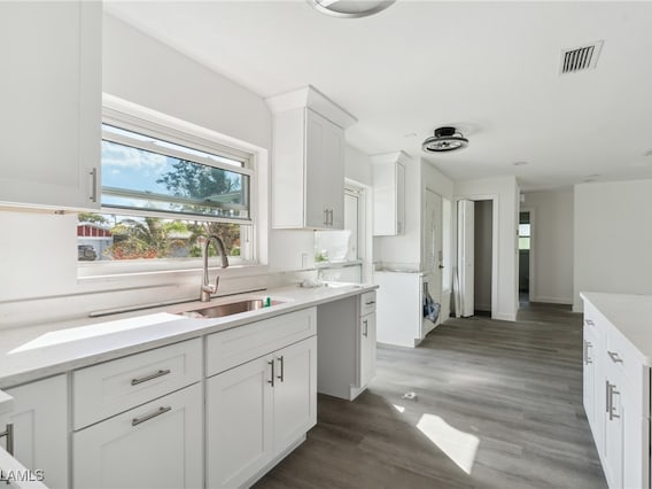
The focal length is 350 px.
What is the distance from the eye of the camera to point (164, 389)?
4.50ft

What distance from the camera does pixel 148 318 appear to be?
1.67 m

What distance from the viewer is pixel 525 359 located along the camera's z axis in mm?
3835

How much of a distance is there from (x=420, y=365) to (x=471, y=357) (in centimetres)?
70

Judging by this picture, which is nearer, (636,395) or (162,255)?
(636,395)

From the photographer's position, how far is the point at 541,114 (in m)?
2.96

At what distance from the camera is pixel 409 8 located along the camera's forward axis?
1.65 m

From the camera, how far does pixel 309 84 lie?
2459mm

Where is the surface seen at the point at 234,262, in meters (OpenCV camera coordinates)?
(-0.69, 0.13, 2.68)

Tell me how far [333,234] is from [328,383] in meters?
1.67

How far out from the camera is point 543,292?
752 centimetres

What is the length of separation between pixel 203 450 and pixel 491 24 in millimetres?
2448

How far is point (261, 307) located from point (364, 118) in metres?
1.88

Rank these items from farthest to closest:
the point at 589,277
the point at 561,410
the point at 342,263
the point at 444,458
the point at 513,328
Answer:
the point at 589,277 → the point at 513,328 → the point at 342,263 → the point at 561,410 → the point at 444,458

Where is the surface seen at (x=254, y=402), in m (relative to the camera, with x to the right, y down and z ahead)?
(-0.36, 0.80, 1.78)

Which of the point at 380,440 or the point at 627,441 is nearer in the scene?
the point at 627,441

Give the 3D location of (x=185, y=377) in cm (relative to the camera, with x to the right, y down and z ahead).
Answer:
(-58, 54, 144)

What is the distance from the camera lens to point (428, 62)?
213 centimetres

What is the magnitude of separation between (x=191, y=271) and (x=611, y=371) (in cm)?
231

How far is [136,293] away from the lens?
1.89 meters

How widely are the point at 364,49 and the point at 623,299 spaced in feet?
7.39

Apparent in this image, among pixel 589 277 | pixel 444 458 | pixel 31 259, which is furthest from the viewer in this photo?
pixel 589 277
